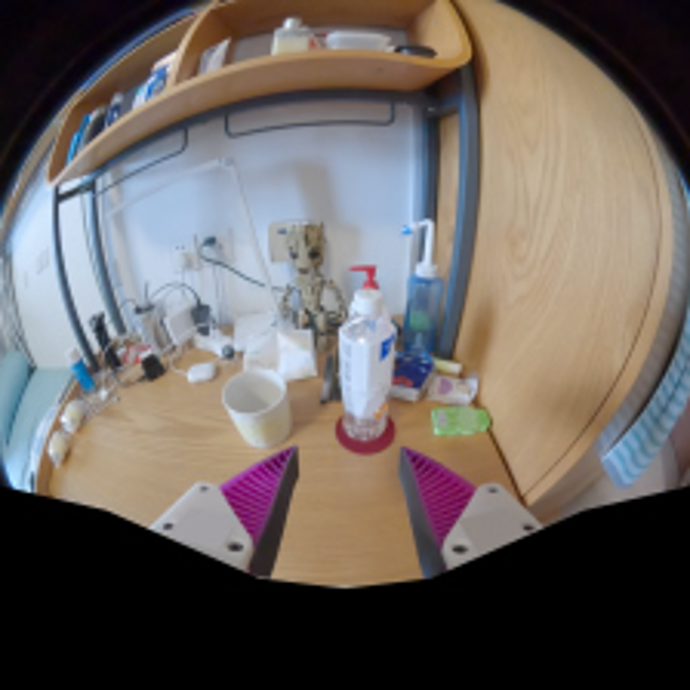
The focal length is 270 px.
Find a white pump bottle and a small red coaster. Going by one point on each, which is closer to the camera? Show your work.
White pump bottle: pixel (365, 361), depth: about 28.3 cm
Small red coaster: pixel (365, 448), depth: about 34.8 cm
Compare the depths: 28.3 < 34.8
Closer to the camera: white pump bottle
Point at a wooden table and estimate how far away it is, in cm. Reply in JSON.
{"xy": [140, 463], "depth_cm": 29.6}
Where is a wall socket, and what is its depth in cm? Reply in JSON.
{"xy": [278, 247], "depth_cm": 50.9}
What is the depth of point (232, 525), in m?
0.069
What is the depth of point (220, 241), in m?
0.528
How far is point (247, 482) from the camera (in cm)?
10.2
